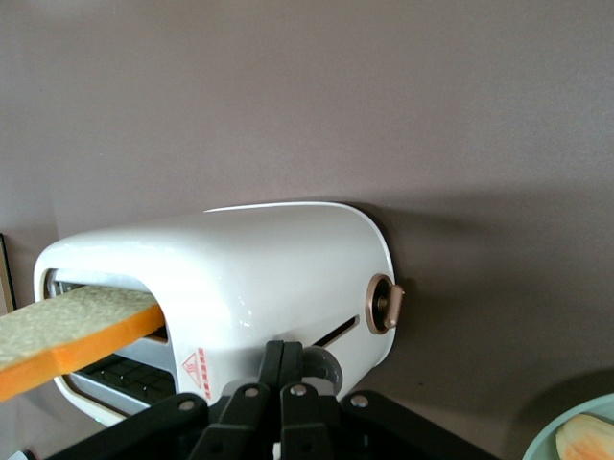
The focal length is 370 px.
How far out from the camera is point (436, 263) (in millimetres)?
259

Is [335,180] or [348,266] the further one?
[335,180]

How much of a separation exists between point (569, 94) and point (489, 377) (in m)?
0.183

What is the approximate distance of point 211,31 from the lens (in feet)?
1.153

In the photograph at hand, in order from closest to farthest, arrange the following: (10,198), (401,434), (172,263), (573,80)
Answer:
(401,434) < (172,263) < (573,80) < (10,198)

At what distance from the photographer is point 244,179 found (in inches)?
13.87

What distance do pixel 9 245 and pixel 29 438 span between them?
0.457 meters

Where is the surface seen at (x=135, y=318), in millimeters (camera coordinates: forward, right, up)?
(196, -94, -47)

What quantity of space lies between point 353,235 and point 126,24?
0.390 meters

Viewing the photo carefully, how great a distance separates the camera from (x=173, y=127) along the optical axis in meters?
0.402

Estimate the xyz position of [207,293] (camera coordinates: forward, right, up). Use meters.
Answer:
(0.160, -0.045, -0.027)

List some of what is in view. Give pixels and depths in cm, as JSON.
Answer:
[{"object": "grey round toaster button", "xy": [328, 368], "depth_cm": 15.3}, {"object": "gold-rimmed dial", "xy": [383, 306], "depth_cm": 23.8}]

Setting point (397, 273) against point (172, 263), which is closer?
point (172, 263)

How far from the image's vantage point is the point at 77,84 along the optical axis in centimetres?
50.5

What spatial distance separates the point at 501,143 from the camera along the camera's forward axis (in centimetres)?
22.7

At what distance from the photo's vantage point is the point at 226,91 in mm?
350

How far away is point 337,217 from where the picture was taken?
252 mm

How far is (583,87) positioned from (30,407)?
1085mm
